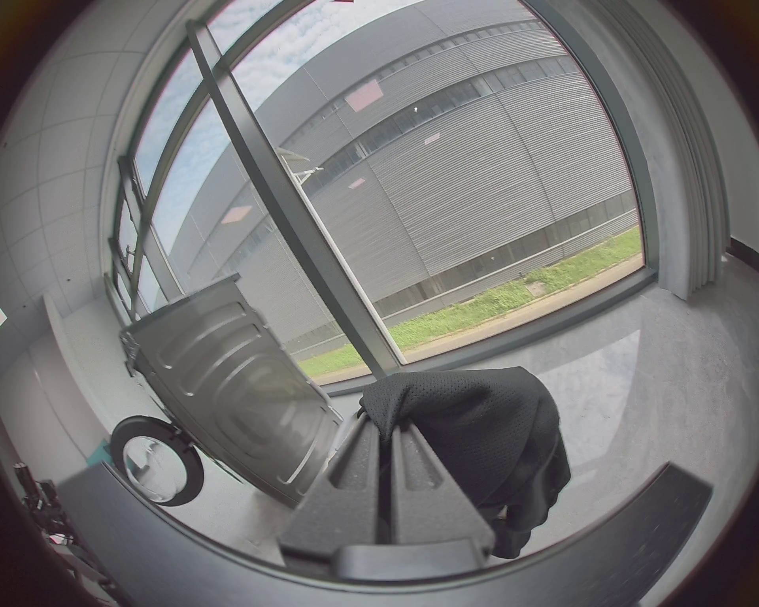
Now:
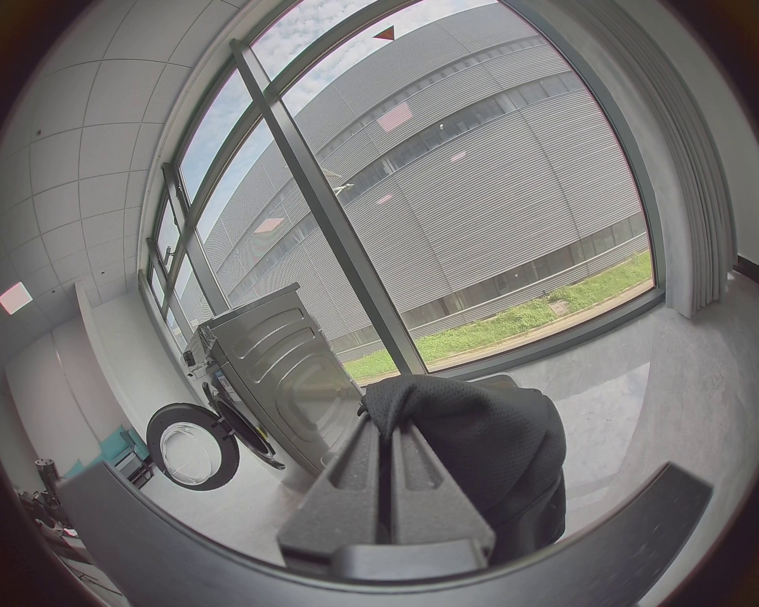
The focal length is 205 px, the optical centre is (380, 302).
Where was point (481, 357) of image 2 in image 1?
[458, 346]
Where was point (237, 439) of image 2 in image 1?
[199, 451]
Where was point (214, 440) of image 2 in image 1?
[175, 453]
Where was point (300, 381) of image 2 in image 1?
[243, 388]
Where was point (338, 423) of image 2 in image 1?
[294, 433]
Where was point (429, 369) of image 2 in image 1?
[407, 358]
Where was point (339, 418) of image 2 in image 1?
[297, 423]
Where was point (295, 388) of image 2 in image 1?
[237, 396]
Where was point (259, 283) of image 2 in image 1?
[215, 276]
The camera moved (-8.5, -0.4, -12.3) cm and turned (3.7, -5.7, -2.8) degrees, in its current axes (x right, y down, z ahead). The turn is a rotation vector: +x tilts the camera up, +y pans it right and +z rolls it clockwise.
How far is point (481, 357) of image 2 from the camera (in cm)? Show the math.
Match in image 1: (458, 346)
Lens distortion: too large to triangulate
Depth by eye ~ 98.8 cm
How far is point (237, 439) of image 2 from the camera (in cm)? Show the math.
Match in image 1: (199, 451)
Lens distortion: too large to triangulate
Depth by eye ~ 73.3 cm
